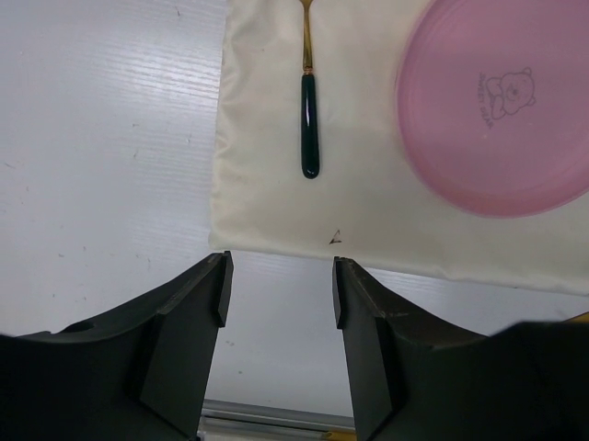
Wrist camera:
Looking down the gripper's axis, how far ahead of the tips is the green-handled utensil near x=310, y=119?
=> approx. 6.7 in
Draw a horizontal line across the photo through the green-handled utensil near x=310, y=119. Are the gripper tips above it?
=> no
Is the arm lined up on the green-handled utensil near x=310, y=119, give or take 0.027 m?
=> no
